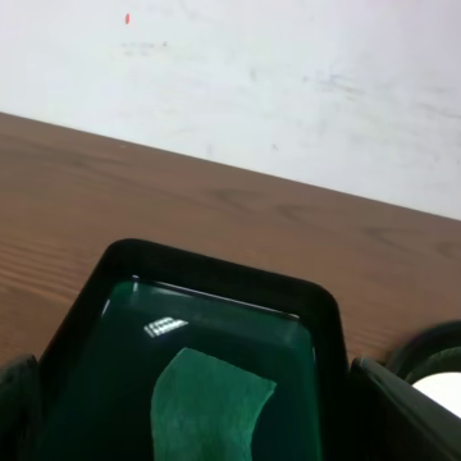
gripper approach offset of the matt green cloth at pixel x=209, y=397: 4 inches
wrist frame vert delta from the tool axis to the matt green cloth at pixel x=209, y=397: Down by 5 inches
